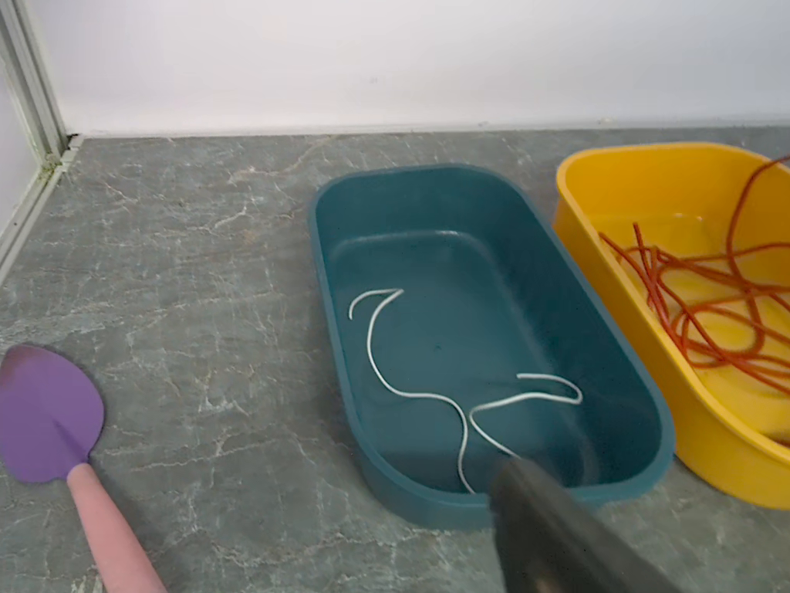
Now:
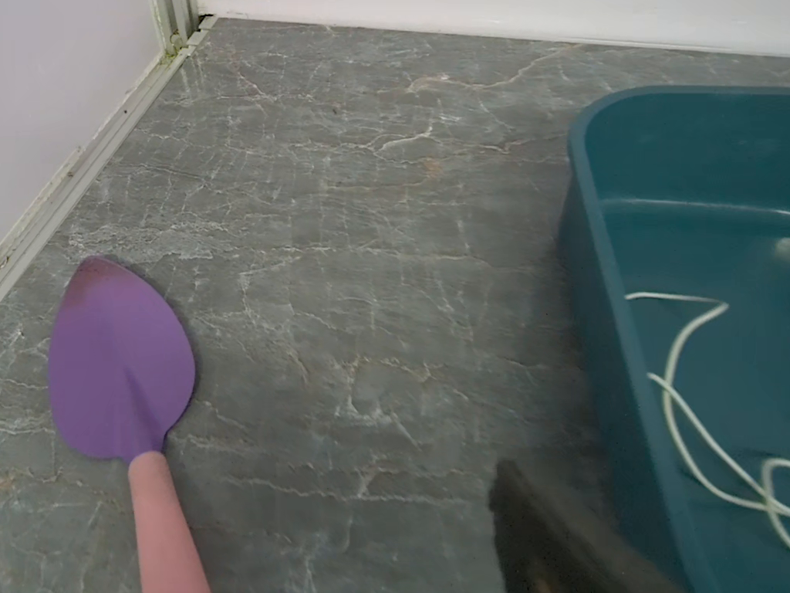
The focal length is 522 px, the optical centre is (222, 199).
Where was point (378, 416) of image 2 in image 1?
[224, 405]
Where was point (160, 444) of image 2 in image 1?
[86, 459]
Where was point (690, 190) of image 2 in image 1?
[388, 227]
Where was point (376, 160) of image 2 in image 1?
[210, 236]
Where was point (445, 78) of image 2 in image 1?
[252, 170]
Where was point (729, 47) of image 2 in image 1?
[422, 125]
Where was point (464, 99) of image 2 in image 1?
[265, 184]
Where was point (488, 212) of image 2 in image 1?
[283, 261]
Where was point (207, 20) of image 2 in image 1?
[74, 139]
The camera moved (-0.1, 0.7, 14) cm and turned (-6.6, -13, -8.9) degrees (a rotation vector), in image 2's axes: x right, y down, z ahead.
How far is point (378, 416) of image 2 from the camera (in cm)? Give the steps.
Match in image 1: (224, 405)
Lens distortion: small, but non-square pixels can throw off triangulation
Depth by eye ≈ 23.3 cm
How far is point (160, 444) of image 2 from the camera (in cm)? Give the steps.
Match in image 1: (86, 459)
Lens distortion: small, but non-square pixels can throw off triangulation
Depth by eye ≈ 23.5 cm
